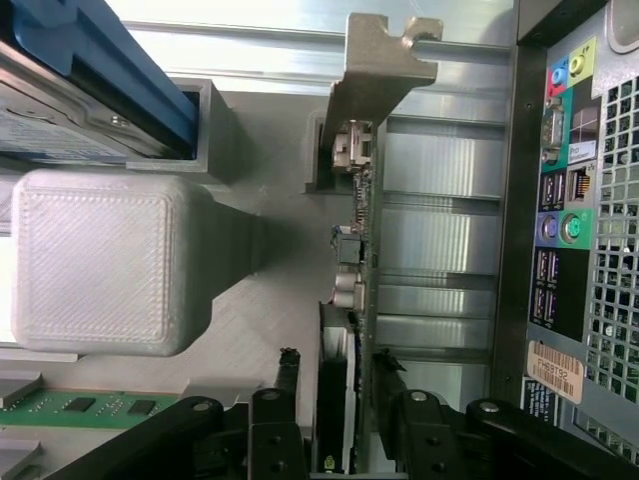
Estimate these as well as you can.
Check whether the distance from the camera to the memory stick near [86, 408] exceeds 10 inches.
No

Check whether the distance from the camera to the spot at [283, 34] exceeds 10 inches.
No

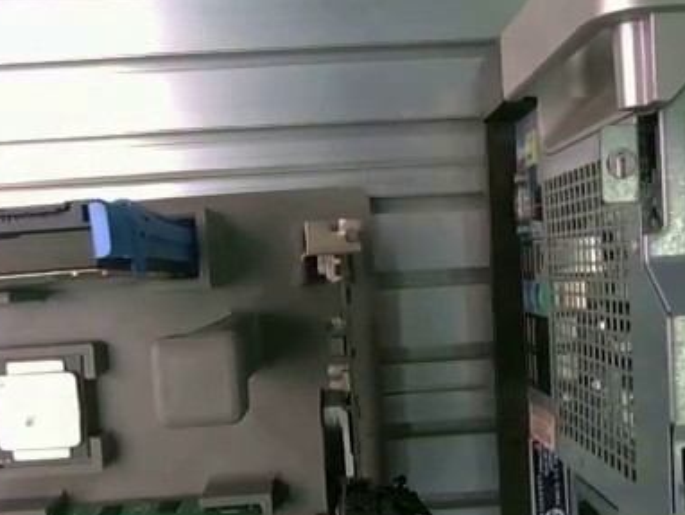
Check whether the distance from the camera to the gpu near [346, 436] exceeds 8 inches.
Yes

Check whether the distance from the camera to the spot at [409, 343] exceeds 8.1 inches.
Yes

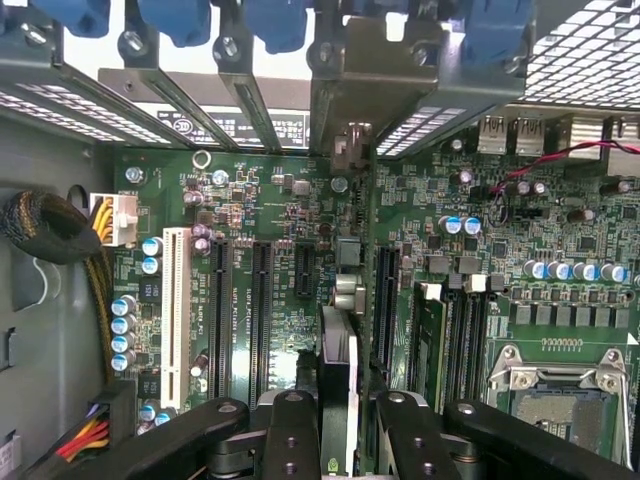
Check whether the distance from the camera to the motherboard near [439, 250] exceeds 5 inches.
Yes

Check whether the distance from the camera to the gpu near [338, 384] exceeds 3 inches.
Yes

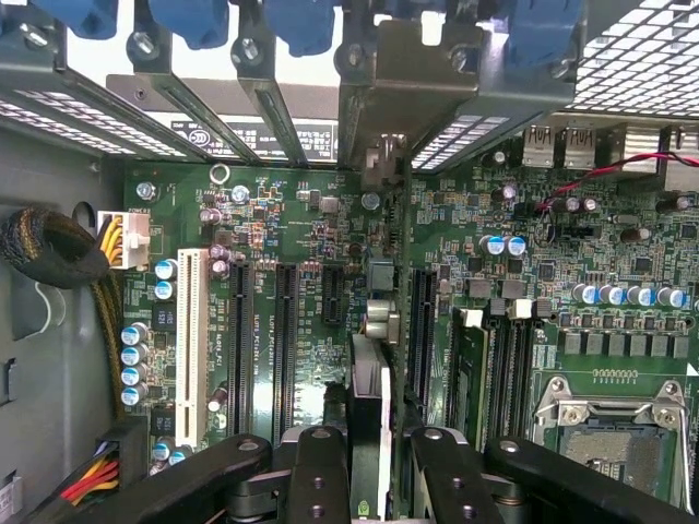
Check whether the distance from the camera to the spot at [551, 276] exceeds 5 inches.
Yes

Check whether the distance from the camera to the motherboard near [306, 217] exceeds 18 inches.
No

